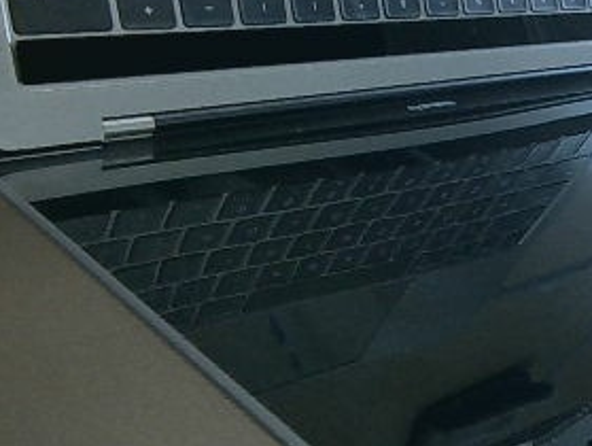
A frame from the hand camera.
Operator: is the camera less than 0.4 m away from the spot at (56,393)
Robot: yes
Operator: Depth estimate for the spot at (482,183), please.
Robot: 0.269 m
